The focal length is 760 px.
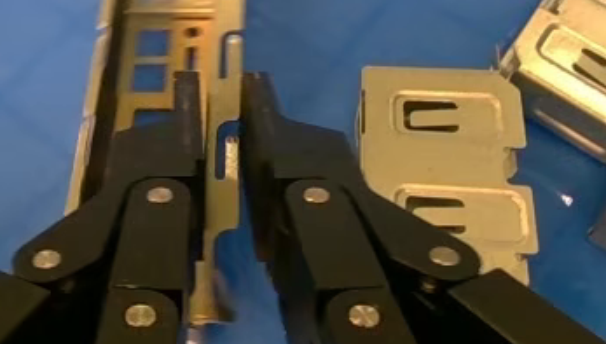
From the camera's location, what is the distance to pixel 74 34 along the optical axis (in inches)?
7.81

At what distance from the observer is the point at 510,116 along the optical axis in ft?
0.57

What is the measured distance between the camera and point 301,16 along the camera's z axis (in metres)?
0.21

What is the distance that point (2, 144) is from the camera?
7.14 inches

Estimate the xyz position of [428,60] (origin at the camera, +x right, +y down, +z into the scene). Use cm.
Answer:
(3.1, -2.9, 20.1)

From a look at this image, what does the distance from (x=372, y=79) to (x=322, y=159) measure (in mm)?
50

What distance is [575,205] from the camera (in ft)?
0.61

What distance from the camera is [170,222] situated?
4.44 inches

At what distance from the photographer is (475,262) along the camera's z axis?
0.11m

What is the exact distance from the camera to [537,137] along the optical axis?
19.3 cm

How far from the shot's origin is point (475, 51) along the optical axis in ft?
0.67

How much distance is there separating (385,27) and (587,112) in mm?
55

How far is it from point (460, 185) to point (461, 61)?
0.160 feet

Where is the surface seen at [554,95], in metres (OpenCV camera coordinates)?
(0.055, -0.018, 0.180)

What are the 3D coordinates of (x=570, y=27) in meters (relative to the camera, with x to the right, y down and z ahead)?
(0.062, -0.035, 0.188)
